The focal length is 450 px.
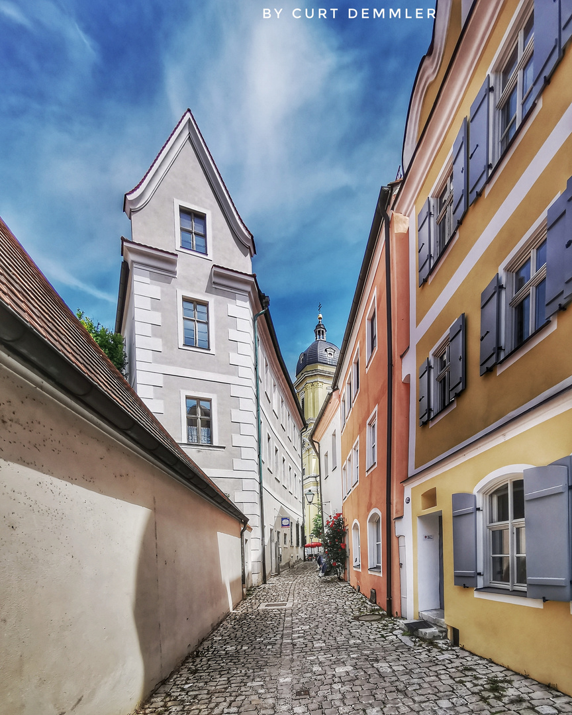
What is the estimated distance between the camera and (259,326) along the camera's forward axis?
55.5ft

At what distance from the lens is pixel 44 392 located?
126 inches

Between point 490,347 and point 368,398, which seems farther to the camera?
point 368,398

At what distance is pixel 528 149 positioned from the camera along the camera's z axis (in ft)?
15.5

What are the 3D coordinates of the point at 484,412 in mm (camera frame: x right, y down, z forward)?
(2424, 668, 5480)

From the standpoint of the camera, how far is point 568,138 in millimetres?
4039

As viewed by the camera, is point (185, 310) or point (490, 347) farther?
point (185, 310)

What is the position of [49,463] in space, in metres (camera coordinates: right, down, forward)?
(-1.68, 0.75, 3.18)

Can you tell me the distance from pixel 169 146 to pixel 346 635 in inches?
556

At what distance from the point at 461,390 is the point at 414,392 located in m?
2.18

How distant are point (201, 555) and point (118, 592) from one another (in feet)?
11.1

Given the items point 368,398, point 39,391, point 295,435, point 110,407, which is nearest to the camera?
point 39,391

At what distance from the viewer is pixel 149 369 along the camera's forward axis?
13.0 m

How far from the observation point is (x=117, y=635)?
3889 millimetres

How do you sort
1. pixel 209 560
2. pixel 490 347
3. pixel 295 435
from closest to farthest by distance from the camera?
pixel 490 347 < pixel 209 560 < pixel 295 435

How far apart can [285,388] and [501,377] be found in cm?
1920

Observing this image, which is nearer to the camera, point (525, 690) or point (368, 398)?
point (525, 690)

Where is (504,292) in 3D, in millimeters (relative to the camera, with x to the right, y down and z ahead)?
(2523, -754, 5184)

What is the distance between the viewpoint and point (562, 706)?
3.48 meters

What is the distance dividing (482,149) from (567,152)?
5.85 feet

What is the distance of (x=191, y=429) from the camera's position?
43.6ft

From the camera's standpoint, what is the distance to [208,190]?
1506 centimetres

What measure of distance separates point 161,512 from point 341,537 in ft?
37.7
